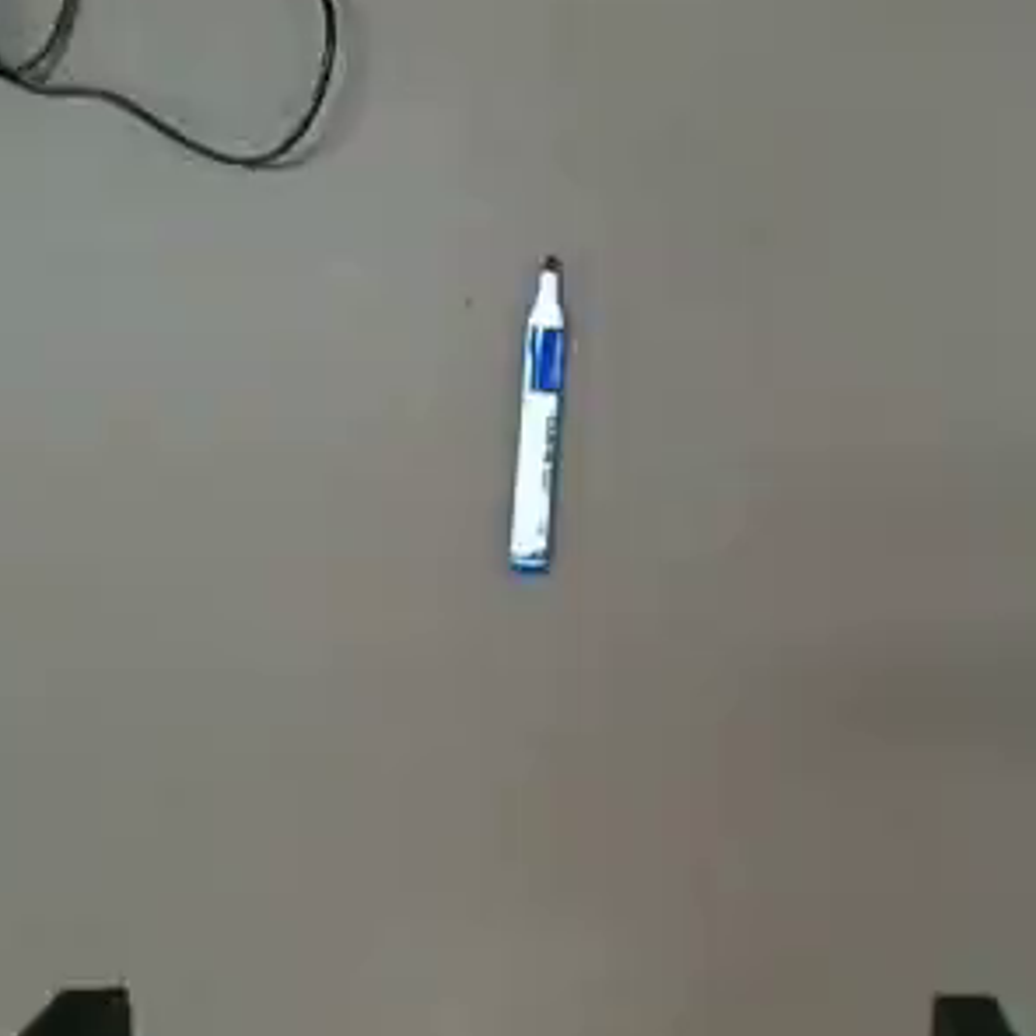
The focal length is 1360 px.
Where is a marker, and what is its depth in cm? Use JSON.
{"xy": [547, 320], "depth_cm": 58.6}
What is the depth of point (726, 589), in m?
0.606
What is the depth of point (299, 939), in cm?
64.1
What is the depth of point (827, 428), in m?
0.593
